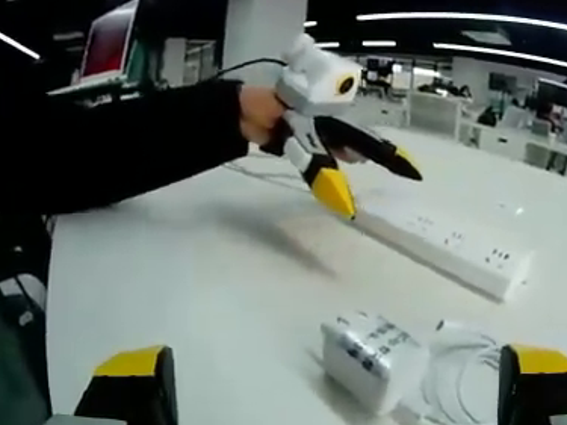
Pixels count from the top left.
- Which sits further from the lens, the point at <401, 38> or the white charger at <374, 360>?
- the point at <401, 38>
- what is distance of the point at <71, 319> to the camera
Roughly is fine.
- 18 cm
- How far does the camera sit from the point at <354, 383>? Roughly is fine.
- 14 cm
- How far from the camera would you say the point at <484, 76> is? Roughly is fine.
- 423 cm
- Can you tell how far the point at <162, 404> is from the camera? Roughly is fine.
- 8 cm
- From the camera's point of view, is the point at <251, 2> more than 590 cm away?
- no
